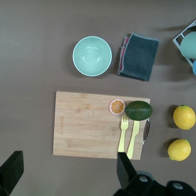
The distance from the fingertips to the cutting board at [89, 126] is 0.41 metres.
